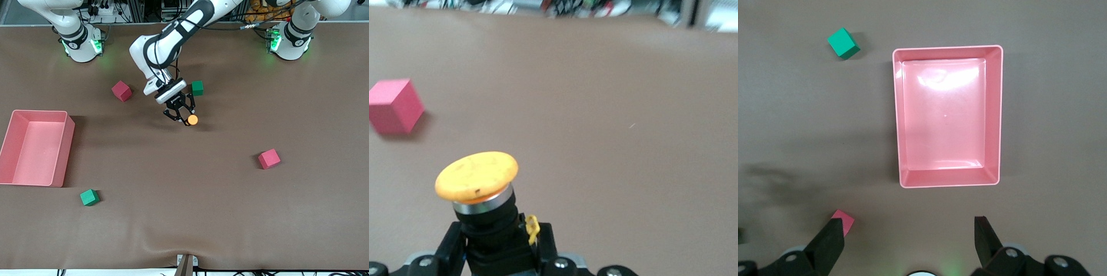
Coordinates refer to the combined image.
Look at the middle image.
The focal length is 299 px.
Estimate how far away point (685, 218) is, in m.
0.277
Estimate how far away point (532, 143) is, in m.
0.387
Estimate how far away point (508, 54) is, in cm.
57.9
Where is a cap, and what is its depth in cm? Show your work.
Location: (478, 177)
Edges: (436, 191), (517, 164)
Size in the image = sqrt((517 - 436)^2 + (191 - 164)^2) = 85 px
True size ≈ 3.7 cm
Distance from the camera = focal length * true size / size in the image = 299 * 3.7 / 85 = 13.0 cm
